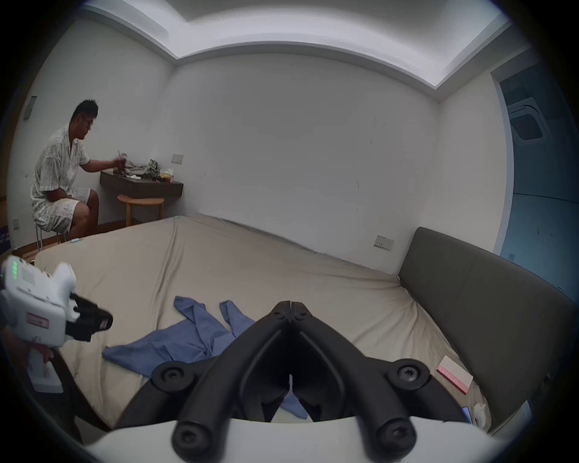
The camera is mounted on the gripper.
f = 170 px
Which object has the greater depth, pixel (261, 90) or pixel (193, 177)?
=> pixel (193, 177)
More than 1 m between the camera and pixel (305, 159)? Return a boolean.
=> true
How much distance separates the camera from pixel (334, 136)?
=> about 1.25 m
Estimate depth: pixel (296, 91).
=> about 1.21 m
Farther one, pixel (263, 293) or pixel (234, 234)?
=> pixel (234, 234)
